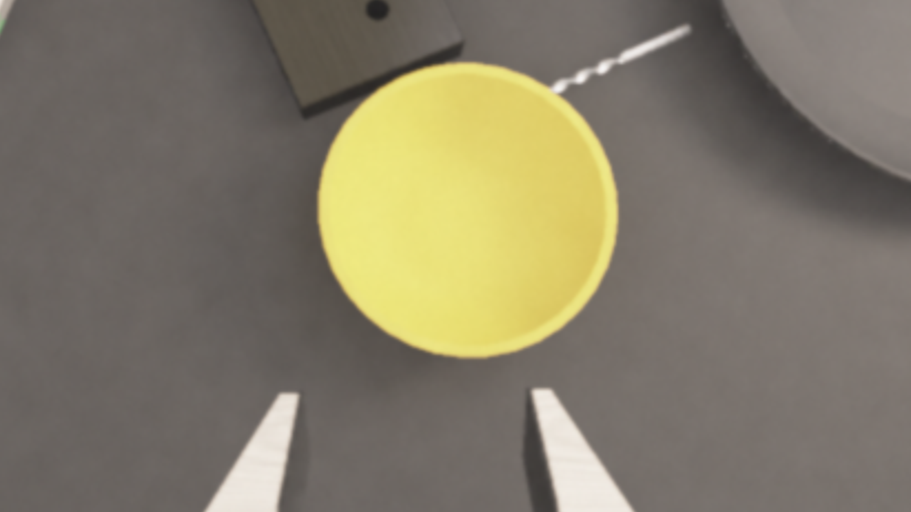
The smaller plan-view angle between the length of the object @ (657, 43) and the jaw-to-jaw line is 25 deg.
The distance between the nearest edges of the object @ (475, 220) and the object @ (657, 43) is 1.7 cm.
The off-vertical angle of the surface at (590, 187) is 26 deg.
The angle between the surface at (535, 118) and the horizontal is 60 deg.
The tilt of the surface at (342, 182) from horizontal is 62 deg.
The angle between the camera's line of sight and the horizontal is 79 deg.
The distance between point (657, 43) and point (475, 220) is 9.4 cm.
